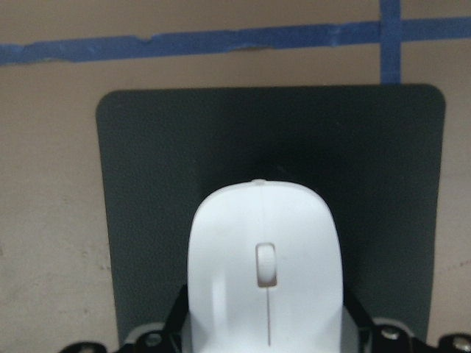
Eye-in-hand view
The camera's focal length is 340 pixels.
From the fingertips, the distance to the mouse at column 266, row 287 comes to 0.029 meters.
